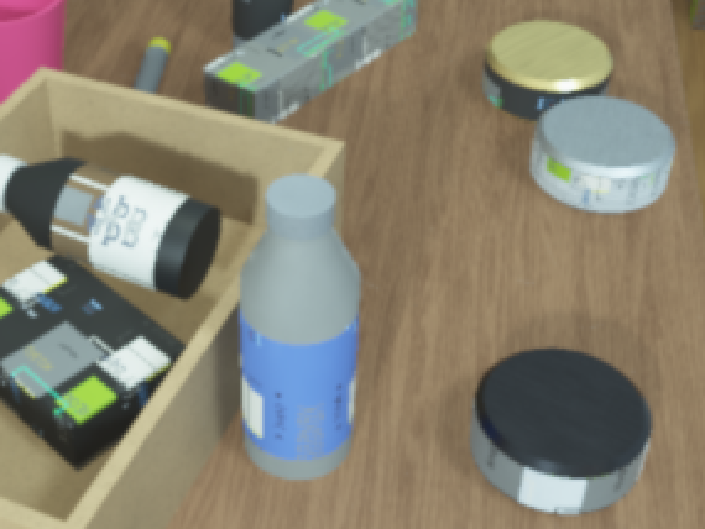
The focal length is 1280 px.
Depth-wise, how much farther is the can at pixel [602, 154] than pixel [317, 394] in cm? By about 19.3 cm.
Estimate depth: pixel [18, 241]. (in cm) 75.8 cm.
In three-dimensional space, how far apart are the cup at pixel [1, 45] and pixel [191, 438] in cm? ~32.9 cm
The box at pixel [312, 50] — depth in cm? I'd estimate 86.8 cm.
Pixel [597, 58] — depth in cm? Pixel [597, 58] sits about 87.2 cm away.
